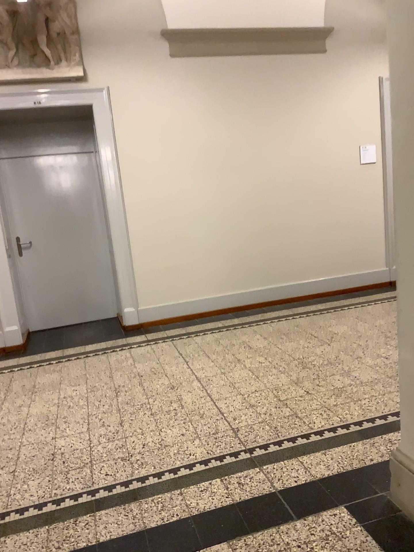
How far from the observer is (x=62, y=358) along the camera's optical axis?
13.6 ft

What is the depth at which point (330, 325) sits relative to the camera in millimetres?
4320

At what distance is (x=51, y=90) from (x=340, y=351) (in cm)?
356

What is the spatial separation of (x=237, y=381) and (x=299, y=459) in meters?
1.03

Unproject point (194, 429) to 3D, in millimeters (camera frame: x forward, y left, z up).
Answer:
(2666, 70, -924)

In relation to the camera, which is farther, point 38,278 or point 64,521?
point 38,278

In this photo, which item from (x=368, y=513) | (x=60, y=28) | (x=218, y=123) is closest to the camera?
(x=368, y=513)

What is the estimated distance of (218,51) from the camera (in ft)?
15.8

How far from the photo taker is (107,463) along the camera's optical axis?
7.91 ft

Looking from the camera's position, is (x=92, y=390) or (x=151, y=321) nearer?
(x=92, y=390)

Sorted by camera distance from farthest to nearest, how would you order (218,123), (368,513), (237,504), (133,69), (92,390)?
1. (218,123)
2. (133,69)
3. (92,390)
4. (237,504)
5. (368,513)

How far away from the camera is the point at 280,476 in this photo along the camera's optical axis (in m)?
2.15

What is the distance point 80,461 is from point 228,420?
2.82ft

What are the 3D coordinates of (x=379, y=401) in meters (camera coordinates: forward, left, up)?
(2.78, -1.05, -0.79)

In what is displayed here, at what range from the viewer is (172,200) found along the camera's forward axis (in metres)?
4.95

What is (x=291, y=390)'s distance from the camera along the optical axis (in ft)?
9.97

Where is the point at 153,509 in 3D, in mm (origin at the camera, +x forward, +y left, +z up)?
(2031, 234, -1056)

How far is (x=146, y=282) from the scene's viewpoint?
4.97 metres

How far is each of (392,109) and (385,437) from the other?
166cm

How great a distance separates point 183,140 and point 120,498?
12.1 feet

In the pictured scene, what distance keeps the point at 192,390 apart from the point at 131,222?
2.20 metres

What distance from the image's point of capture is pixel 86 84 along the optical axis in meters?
4.52

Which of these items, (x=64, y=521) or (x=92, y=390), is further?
(x=92, y=390)
